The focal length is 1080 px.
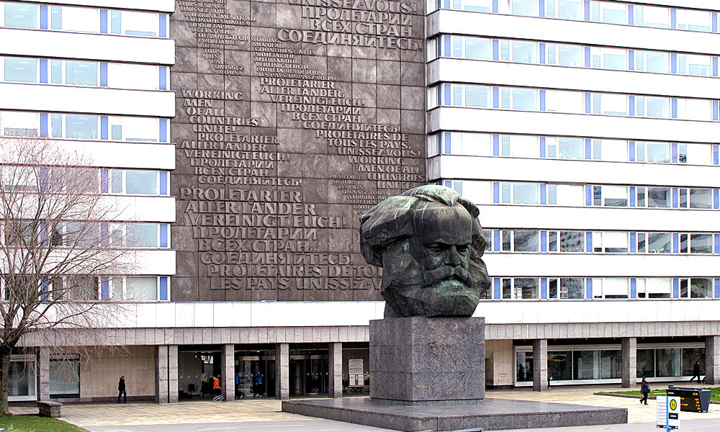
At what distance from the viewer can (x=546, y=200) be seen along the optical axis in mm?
60688

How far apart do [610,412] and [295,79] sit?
28559 mm

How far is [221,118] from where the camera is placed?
54.8 m

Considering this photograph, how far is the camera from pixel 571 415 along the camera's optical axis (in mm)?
32719

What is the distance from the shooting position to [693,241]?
6397 cm

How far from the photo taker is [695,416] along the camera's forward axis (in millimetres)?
40656

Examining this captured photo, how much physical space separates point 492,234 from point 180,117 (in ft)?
59.7

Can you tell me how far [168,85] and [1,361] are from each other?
17634mm

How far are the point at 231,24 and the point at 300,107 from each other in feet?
18.2

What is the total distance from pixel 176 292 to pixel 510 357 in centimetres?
2109

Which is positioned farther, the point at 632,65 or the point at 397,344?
the point at 632,65

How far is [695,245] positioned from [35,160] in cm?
3903

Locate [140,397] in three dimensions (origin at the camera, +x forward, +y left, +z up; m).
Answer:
(55.88, 11.39, -9.40)

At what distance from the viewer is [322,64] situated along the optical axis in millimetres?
57000

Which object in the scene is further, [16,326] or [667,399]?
[16,326]

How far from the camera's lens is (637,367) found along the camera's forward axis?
6694cm

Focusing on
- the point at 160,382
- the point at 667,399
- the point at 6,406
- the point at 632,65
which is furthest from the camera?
the point at 632,65

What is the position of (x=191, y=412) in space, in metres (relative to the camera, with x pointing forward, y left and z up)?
(46.88, 7.33, -8.55)

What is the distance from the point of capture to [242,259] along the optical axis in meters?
55.0

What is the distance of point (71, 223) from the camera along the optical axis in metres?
46.5

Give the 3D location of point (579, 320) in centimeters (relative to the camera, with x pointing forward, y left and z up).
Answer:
(6094, -1246, -589)

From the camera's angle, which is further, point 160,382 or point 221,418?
point 160,382

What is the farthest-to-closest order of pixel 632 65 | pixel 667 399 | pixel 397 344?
pixel 632 65 > pixel 397 344 > pixel 667 399
